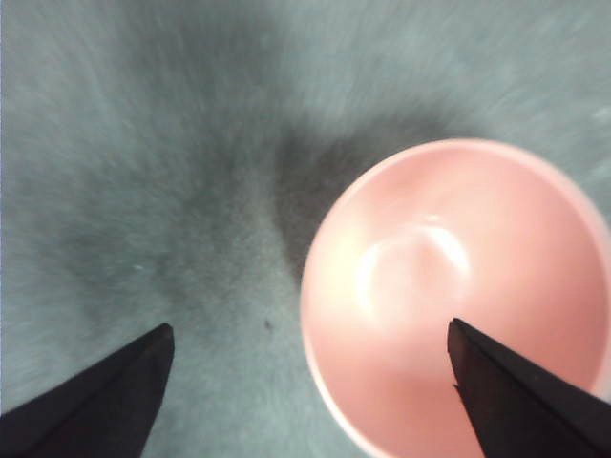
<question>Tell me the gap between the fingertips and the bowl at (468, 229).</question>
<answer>10.4 centimeters</answer>
